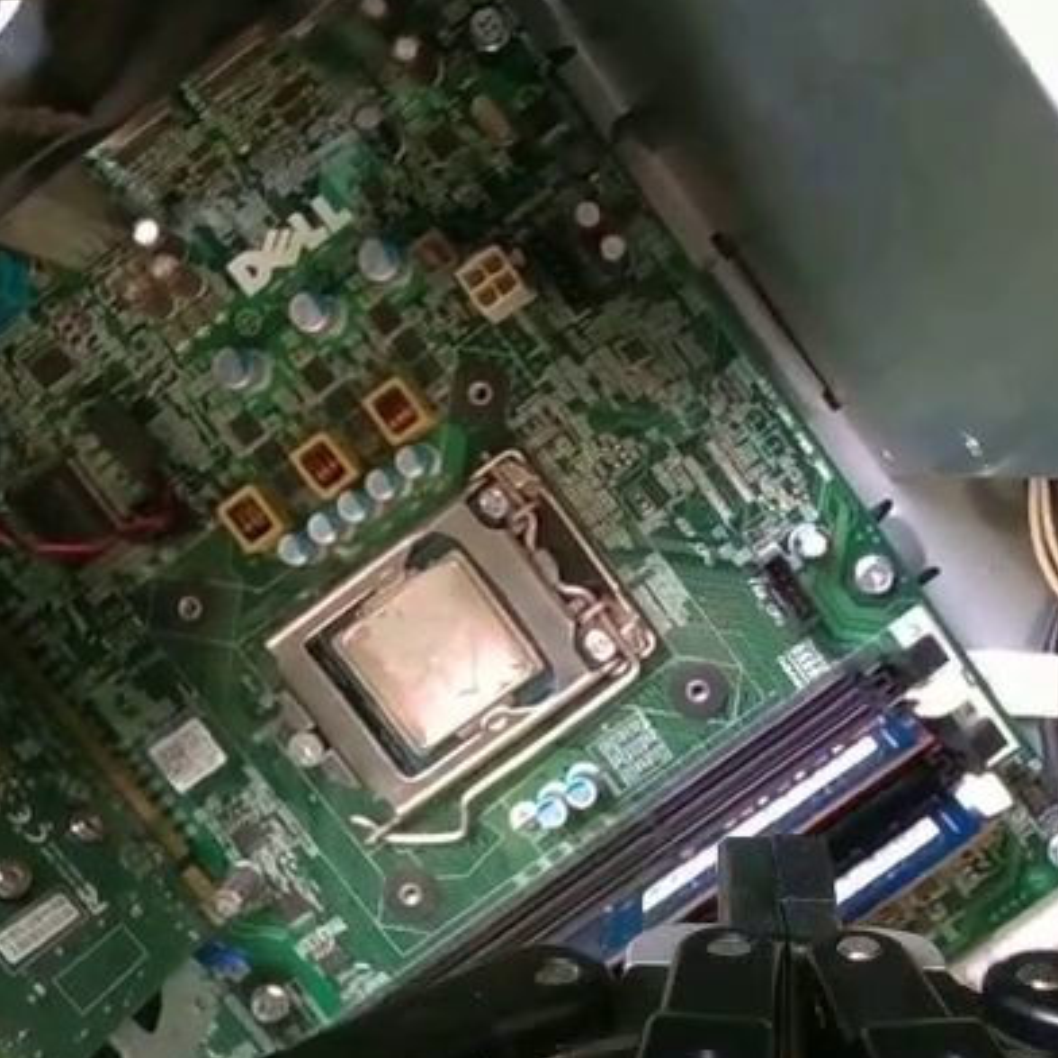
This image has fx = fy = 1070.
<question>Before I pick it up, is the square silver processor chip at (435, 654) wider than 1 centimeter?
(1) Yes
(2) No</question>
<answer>1</answer>
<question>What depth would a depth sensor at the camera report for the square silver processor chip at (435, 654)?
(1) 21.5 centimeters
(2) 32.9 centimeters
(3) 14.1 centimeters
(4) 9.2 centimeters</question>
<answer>1</answer>
